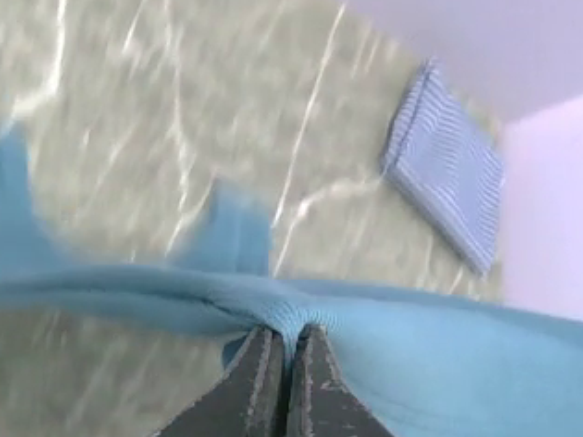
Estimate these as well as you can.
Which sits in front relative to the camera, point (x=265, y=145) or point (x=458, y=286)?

Point (x=265, y=145)

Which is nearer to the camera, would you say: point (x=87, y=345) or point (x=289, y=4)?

Point (x=87, y=345)

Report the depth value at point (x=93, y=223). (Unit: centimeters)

55.6 centimeters

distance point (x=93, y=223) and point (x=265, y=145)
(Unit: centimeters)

20.6 centimeters

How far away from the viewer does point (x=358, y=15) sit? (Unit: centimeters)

85.9 centimeters

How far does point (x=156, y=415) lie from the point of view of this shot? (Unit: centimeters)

55.1 centimeters

